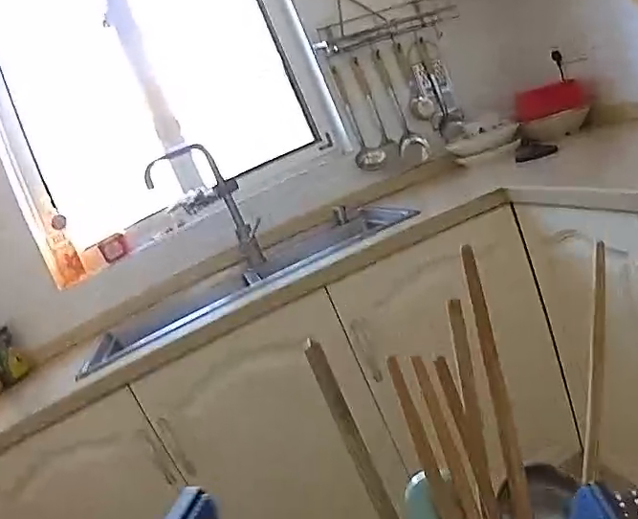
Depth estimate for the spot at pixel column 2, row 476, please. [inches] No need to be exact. It's 40 in away.
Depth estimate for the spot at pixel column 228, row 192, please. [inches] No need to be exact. It's 58 in away.
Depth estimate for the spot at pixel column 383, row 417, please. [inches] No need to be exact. It's 46 in away.
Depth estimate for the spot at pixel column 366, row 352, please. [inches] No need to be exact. It's 46 in away.
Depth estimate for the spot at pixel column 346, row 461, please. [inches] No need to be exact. It's 46 in away.
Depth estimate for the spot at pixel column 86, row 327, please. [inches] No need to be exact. It's 62 in away.
